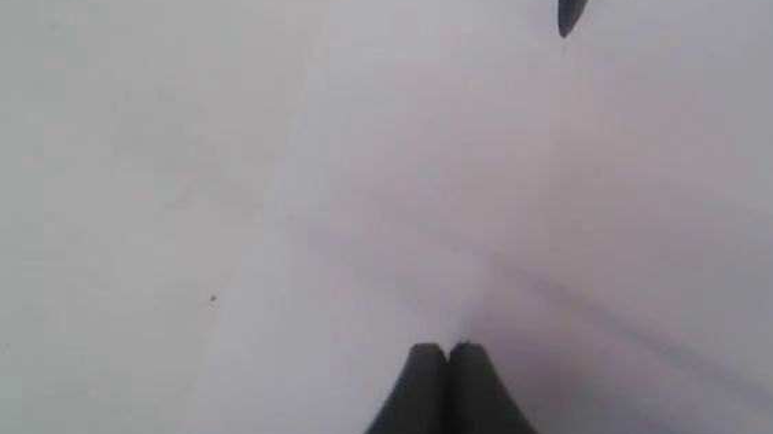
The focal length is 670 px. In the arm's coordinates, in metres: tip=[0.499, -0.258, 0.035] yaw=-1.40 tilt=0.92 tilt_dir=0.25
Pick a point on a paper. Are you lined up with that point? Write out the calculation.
Paper: at (398, 162)
Spot straight below the gripper: (452, 414)
Gap right in the image ≈ -0.012 m
Gap up in the image ≈ 0.059 m
Image right, in the arm's axes = (cos(yaw), sin(yaw)) = (cos(-1.40), sin(-1.40)) = (0.170, -0.985)
Image up, in the arm's axes = (-sin(yaw), cos(yaw)) = (0.985, 0.170)
Move = gap right × image right + gap up × image up = -0.012 × (0.170, -0.985) + 0.059 × (0.985, 0.170) = (0.056, 0.022) m
Goal = tip + move = (0.499, -0.258) + (0.056, 0.022) = (0.555, -0.236) m
Distance to move = √(0.056² + 0.022²) = 0.060 m
Lined up (within 0.02 m)? 0.060 ≥ 0.02, so no
